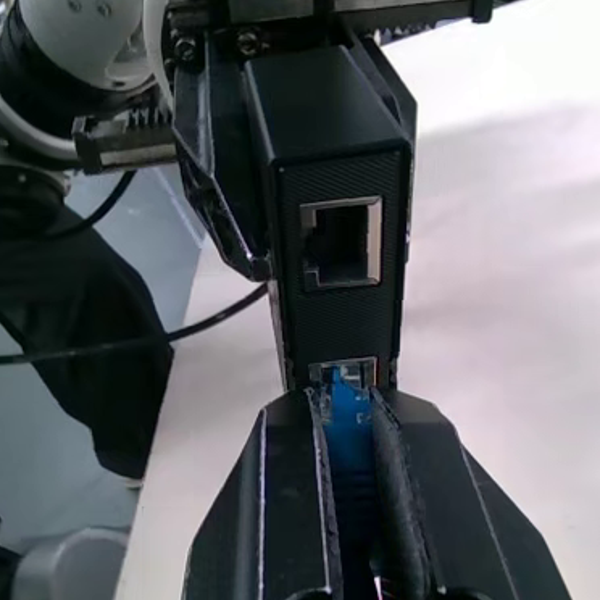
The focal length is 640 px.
true width of the small black box at (329, 216)	2 centimetres.
the small black box at (329, 216) observed depth	9 centimetres.
length estimate for the small black box at (329, 216)	5 centimetres.
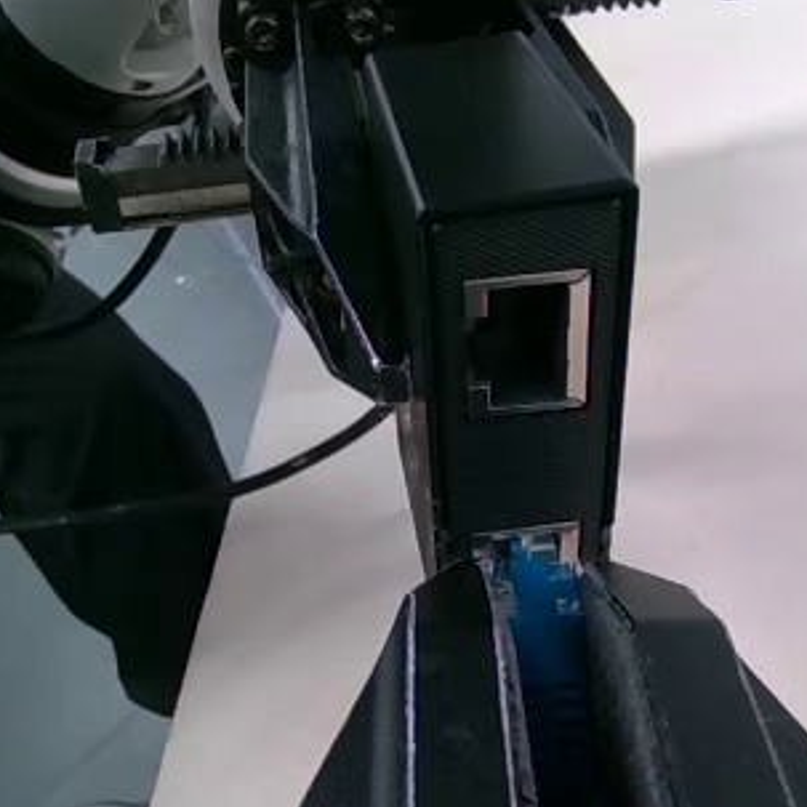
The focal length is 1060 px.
the small black box at (526, 312) observed depth	10 centimetres.
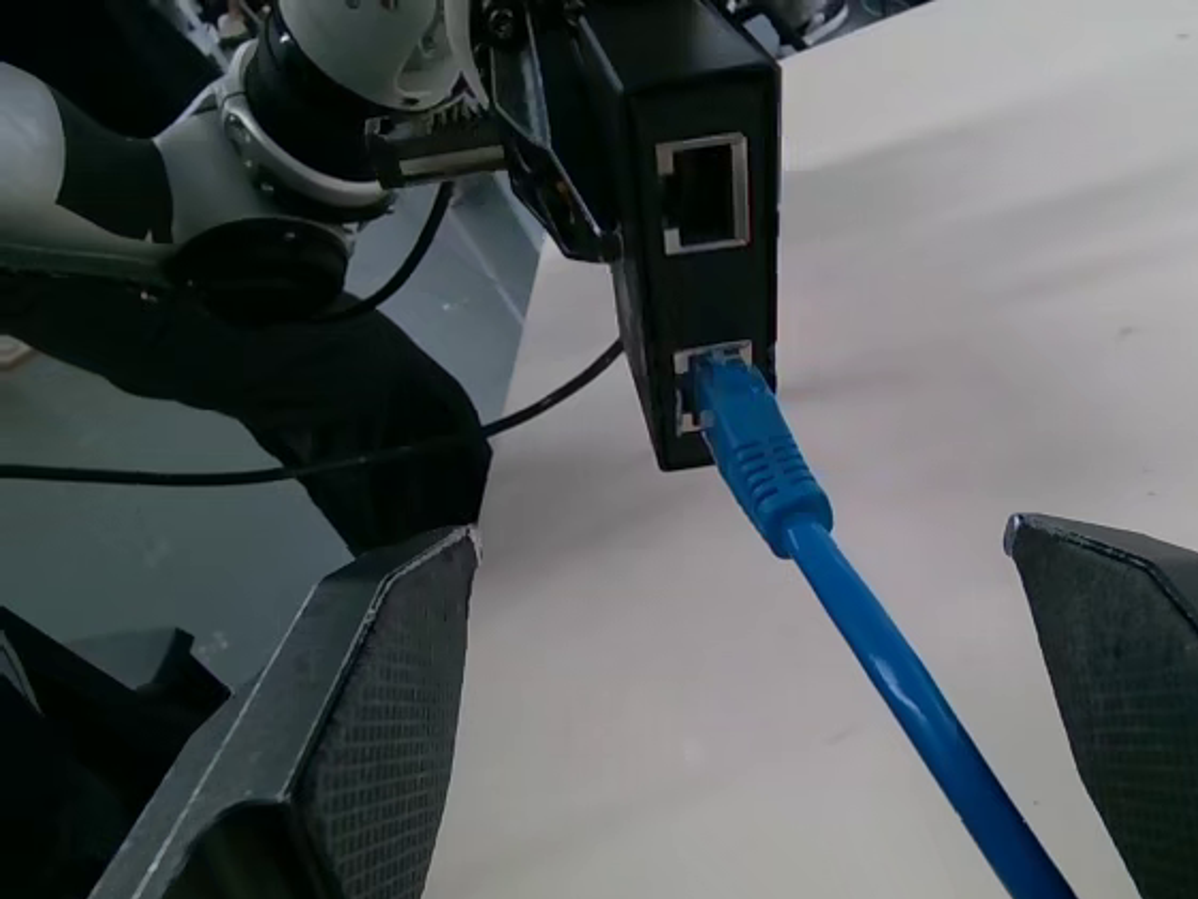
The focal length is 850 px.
the empty port at (705, 191) observed depth	12 centimetres.
